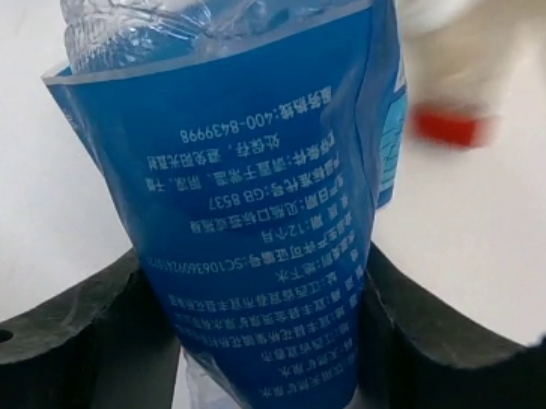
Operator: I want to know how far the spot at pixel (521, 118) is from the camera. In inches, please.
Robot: 13.5 inches
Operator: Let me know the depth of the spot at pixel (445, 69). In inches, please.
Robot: 12.1 inches
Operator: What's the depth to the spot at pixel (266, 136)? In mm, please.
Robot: 82 millimeters
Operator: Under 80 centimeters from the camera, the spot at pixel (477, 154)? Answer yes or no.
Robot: yes
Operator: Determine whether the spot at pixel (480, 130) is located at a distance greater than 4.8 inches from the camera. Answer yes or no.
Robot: yes
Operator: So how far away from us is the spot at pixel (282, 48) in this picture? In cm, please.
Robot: 7.8 centimeters
